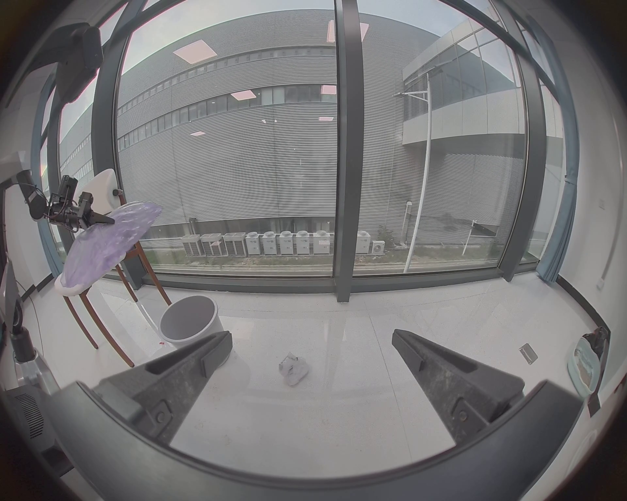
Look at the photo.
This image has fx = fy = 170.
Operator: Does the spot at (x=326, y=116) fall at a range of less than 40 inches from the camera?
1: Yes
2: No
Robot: 1
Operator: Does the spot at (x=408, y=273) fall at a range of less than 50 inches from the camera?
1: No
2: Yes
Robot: 2
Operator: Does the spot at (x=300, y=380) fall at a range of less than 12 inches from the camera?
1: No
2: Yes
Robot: 1
